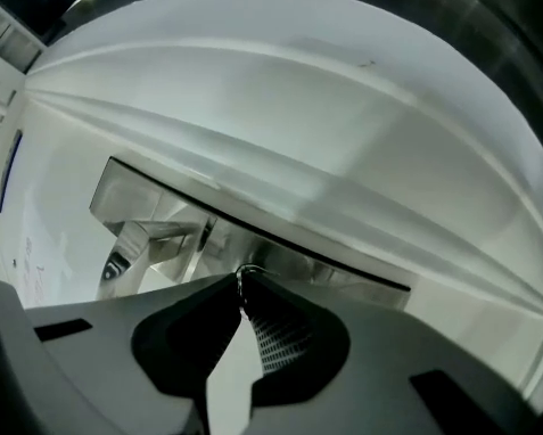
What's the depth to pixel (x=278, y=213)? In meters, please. 0.122 meters
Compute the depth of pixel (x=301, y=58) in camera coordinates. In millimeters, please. 82 millimeters
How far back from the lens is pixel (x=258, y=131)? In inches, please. 3.9 inches
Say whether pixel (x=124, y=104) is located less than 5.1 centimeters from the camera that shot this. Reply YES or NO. NO
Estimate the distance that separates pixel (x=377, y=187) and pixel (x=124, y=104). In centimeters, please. 21.7 centimeters
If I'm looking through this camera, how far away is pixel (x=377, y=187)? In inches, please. 3.9 inches
